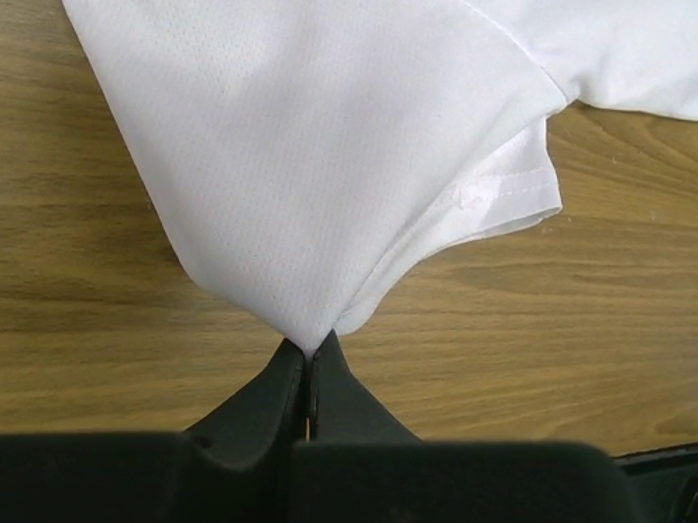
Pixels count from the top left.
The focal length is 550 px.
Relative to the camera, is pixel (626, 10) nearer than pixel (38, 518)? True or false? false
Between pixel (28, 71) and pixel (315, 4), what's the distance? 0.080 meters
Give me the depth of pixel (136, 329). 0.176 meters
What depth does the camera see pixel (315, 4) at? 0.161 meters
